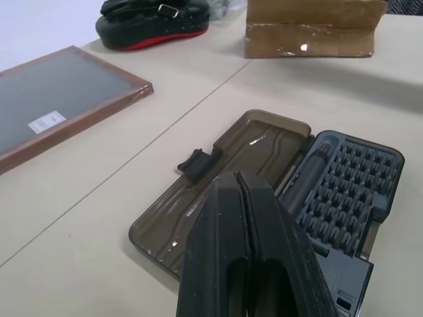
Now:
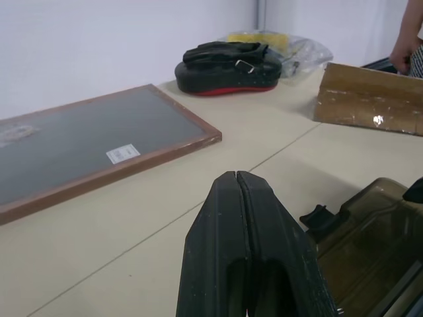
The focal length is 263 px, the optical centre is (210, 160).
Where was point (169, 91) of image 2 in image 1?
[94, 50]
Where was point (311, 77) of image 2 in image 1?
[242, 15]
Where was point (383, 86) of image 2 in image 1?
[304, 12]
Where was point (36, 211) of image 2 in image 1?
out of view
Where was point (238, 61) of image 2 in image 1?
[161, 5]
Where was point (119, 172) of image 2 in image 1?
[46, 141]
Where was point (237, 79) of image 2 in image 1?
[163, 26]
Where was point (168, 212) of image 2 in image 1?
[102, 170]
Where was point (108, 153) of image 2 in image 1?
[30, 124]
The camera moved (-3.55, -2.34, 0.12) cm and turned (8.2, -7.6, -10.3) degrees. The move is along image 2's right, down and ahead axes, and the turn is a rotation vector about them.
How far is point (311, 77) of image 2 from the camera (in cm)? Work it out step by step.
Same point in image 1: (242, 15)
Lens distortion: small
With the camera's turn undone = (242, 15) rotated by (-8.2, 7.6, 10.3) degrees = (296, 68)
Disparity in x = 296 − 311 = -15 px
Pixels from centre = 296 − 210 = 86 px
Depth = (focal length × move right − pixels from centre × move ahead) ÷ disparity = (263 × (-3.55) − 86 × 0.12) ÷ (-15) = (-933.65 − 10.32) ÷ (-15) = -943.97 ÷ (-15) = 62.9 cm
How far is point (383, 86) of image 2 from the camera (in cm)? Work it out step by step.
Same point in image 1: (304, 12)
Lens distortion: small
With the camera's turn undone = (304, 12) rotated by (-8.2, 7.6, 10.3) degrees = (360, 72)
Disparity in x = 360 − 383 = -23 px
Pixels from centre = 360 − 210 = 150 px
Depth = (focal length × move right − pixels from centre × move ahead) ÷ disparity = (263 × (-3.55) − 150 × 0.12) ÷ (-23) = (-933.65 − 18) ÷ (-23) = -951.65 ÷ (-23) = 41.4 cm
